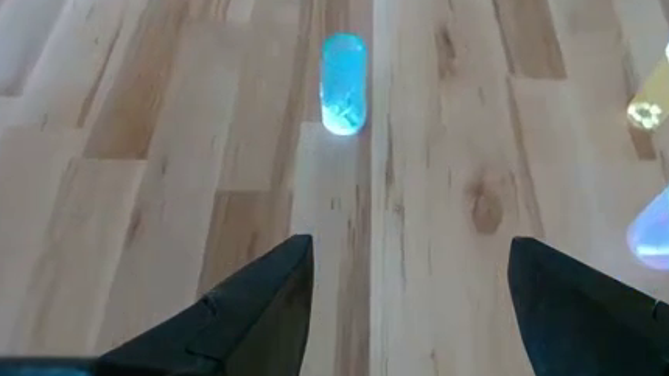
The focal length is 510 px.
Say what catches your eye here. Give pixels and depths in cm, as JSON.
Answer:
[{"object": "green-teal bottle", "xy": [339, 86], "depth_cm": 27.4}]

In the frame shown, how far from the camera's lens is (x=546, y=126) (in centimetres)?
30.5

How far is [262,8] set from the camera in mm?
364

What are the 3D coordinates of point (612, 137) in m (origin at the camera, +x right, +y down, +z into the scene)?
(0.173, -0.031, 0.299)

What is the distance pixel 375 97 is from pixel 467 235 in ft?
0.355

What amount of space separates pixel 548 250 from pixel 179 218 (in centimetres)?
22.3

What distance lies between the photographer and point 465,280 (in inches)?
10.10

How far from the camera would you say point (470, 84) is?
32.4cm

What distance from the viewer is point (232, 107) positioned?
12.54 inches

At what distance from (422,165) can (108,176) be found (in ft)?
0.588

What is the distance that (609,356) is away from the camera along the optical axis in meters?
0.069

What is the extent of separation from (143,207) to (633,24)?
35.5cm

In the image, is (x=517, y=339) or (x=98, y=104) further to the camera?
(x=98, y=104)

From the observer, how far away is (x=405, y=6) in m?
0.362

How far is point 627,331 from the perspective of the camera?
6.4 cm

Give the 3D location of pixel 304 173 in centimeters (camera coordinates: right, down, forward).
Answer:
(-1.7, -0.9, 29.3)

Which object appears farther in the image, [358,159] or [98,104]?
[98,104]

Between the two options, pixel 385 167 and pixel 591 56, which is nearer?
pixel 385 167
